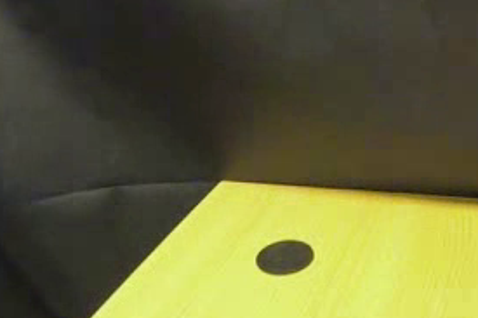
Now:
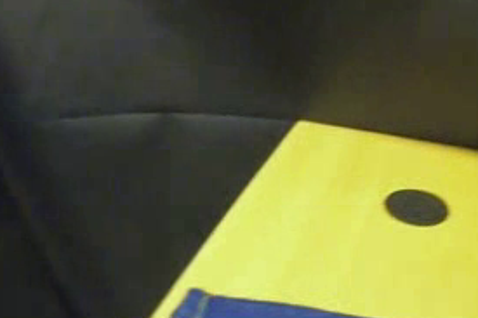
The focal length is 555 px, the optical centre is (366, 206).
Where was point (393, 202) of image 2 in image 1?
[265, 254]
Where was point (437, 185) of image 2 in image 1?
[313, 233]
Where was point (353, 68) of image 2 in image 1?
[252, 131]
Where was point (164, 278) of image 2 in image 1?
out of view
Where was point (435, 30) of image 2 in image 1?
[290, 93]
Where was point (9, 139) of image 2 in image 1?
[2, 219]
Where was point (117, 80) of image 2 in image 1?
[66, 166]
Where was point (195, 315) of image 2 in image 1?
out of view
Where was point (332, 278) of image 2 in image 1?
out of view
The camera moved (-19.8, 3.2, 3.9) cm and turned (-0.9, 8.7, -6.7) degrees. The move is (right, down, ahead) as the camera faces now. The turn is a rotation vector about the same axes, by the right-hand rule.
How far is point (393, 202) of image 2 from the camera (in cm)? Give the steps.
Match in image 1: (265, 254)
Lens distortion: too large to triangulate
Depth ≈ 46.6 cm
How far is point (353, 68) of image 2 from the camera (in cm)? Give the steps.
Match in image 1: (252, 131)
Lens distortion: too large to triangulate
Depth ≈ 50.9 cm
